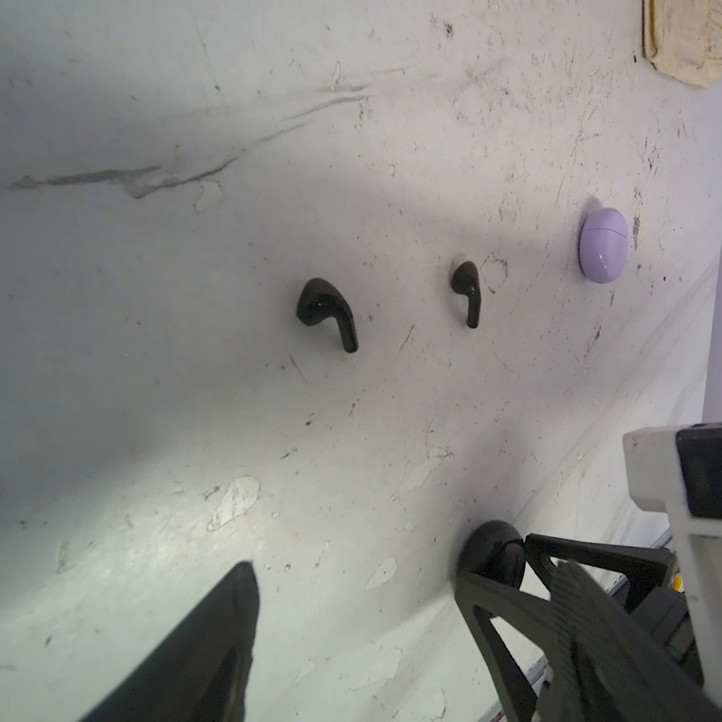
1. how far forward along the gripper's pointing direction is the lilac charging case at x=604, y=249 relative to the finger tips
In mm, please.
~219 millimeters
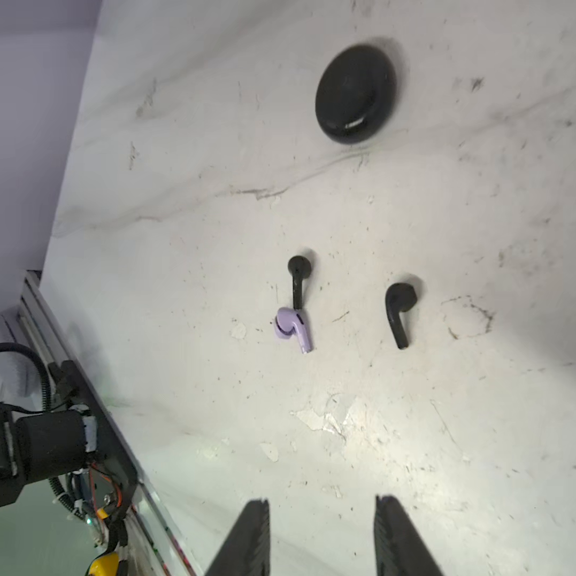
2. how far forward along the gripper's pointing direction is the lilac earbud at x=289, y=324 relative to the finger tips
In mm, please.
~148 millimeters
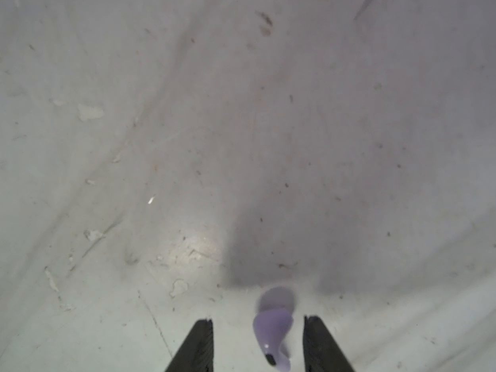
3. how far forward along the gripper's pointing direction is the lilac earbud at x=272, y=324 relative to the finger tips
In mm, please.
~9 millimeters
